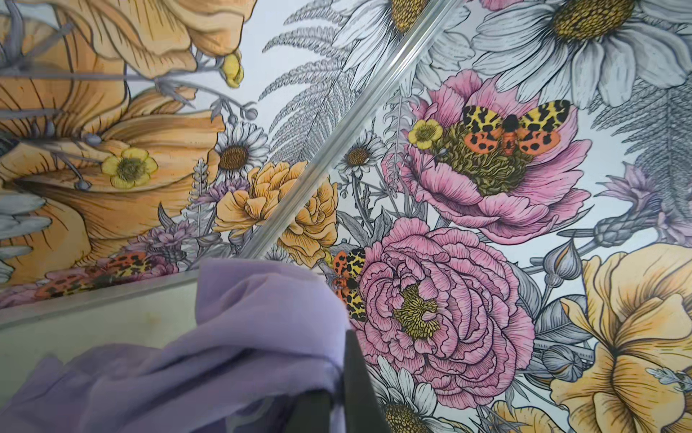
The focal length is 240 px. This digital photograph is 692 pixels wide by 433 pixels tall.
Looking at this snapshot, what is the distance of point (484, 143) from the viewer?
1.469ft

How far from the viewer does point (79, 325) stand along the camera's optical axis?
374 mm

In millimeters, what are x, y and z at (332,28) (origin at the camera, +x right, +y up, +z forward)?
(-7, 261, 377)

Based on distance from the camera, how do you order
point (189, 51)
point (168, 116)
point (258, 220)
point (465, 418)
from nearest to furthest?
point (189, 51), point (168, 116), point (465, 418), point (258, 220)

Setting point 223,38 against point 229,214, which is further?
point 229,214

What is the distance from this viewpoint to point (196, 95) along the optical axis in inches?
12.49

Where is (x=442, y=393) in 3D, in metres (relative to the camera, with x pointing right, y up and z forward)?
(0.204, -0.337, 0.474)

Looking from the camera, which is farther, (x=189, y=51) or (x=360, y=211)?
(x=360, y=211)

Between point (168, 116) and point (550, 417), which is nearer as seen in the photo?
point (168, 116)

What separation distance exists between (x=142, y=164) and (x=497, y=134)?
57.1 cm

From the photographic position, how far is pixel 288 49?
0.355 m

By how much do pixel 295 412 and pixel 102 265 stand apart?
52.4 cm

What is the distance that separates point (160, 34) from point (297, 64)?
0.599ft

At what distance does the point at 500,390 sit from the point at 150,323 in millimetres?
635

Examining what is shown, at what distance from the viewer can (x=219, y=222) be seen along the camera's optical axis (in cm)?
52.7

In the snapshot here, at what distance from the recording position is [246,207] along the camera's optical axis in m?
0.553

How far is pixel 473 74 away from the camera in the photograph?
0.458 m

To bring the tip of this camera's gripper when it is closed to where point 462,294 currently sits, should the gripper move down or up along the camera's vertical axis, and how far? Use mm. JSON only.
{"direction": "down", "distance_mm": 103}

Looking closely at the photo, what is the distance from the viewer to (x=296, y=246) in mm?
644

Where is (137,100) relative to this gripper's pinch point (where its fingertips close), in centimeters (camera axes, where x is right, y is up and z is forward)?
(-23.0, 16.7, 18.5)

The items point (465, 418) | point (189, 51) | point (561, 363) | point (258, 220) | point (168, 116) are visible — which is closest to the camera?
point (189, 51)

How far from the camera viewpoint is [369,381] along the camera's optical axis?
0.070 m

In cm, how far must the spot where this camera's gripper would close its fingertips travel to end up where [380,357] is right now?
51.5

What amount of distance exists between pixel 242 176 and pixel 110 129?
20.8 centimetres

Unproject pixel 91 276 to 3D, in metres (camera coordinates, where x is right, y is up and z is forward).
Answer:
(-0.418, -0.109, 0.412)

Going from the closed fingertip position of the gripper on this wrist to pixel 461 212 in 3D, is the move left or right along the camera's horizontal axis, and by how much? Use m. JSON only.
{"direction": "right", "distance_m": 0.238}

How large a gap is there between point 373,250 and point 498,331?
0.861ft
